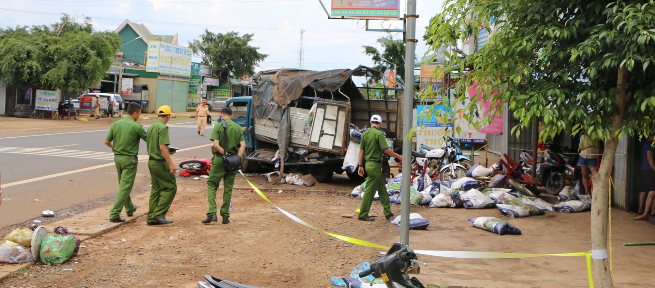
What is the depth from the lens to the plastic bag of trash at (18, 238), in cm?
580.5
